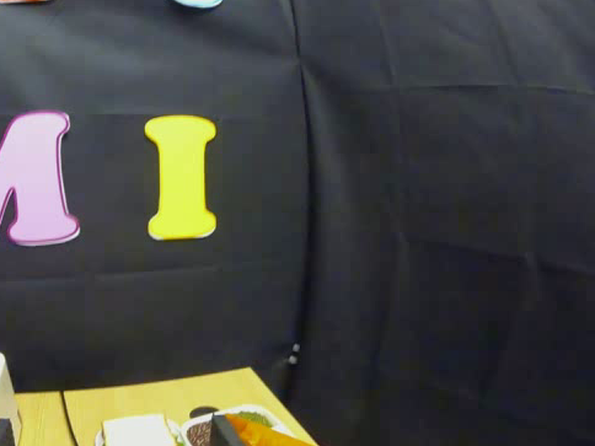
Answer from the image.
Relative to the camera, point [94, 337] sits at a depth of 32.0 inches.
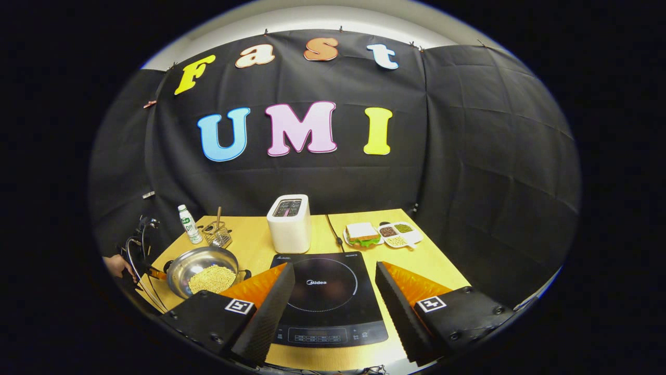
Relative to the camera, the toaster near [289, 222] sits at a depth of 20.2 inches.
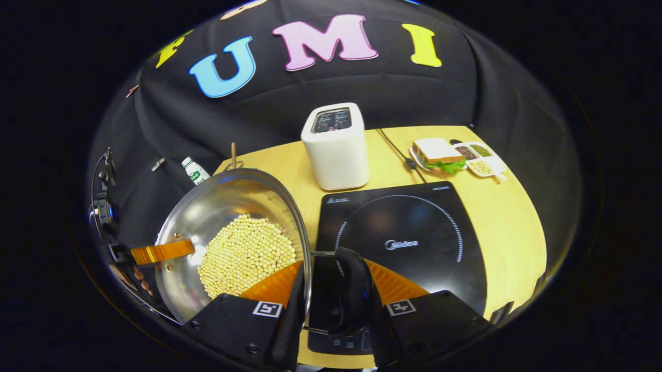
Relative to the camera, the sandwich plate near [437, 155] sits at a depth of 14.0 inches.
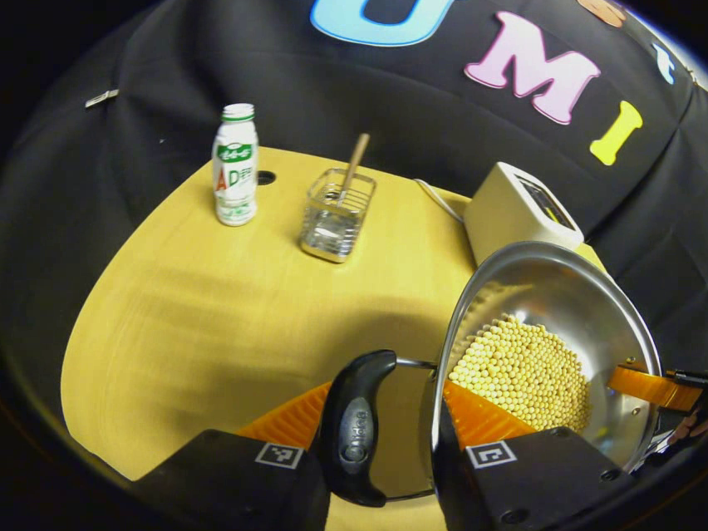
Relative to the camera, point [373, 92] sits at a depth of 19.0 inches.
